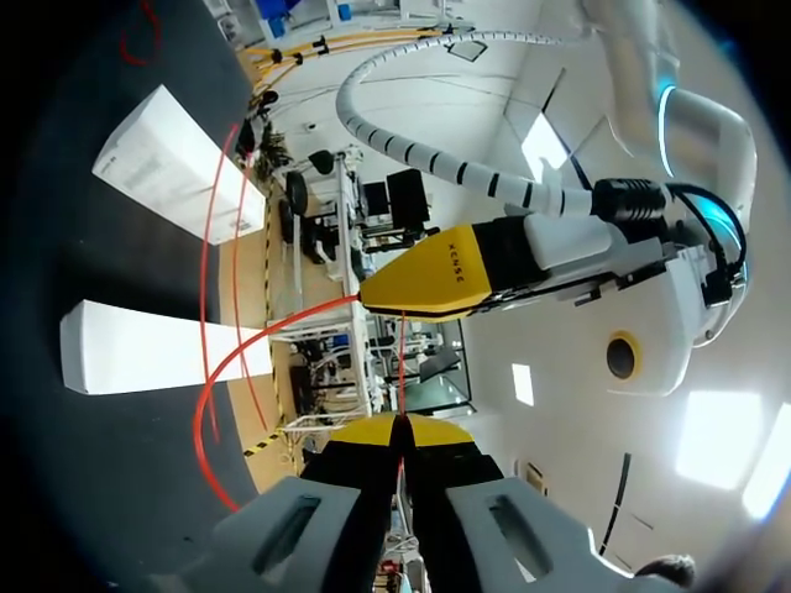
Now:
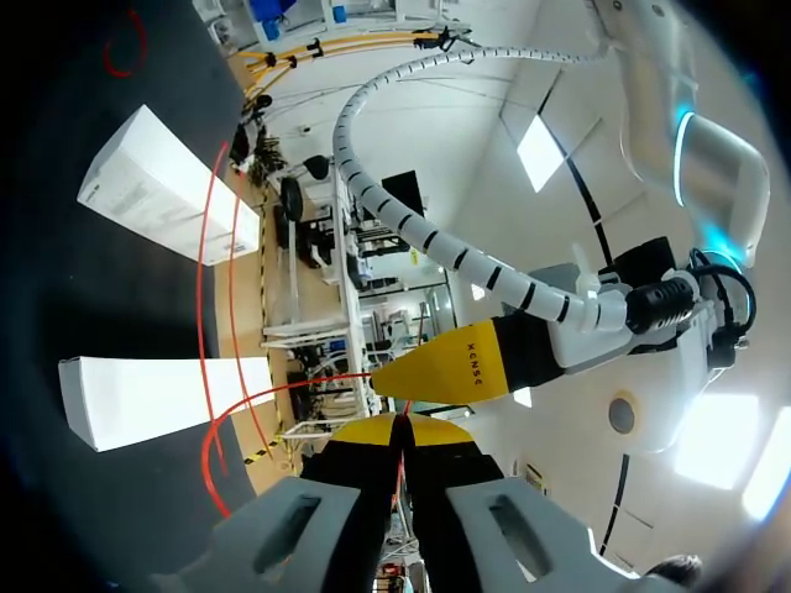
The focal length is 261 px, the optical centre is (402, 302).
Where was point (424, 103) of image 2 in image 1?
[429, 100]
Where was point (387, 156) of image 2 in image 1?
hidden
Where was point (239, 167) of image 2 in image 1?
[244, 162]
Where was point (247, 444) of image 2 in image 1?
[248, 435]
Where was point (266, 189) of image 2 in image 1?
[271, 184]
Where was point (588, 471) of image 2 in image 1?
[589, 470]
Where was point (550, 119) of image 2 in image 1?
[554, 116]
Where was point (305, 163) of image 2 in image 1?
[311, 158]
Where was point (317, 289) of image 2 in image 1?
[321, 285]
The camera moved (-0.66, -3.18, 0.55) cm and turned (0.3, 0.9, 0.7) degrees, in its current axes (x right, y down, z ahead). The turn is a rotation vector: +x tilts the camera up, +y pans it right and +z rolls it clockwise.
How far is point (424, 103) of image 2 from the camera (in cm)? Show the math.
In image 1: (429, 100)
Lens distortion: too large to triangulate
Estimated depth ≈ 216.9 cm
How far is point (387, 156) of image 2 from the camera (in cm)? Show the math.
In image 1: hidden, so can't triangulate
Estimated depth ≈ 302.9 cm
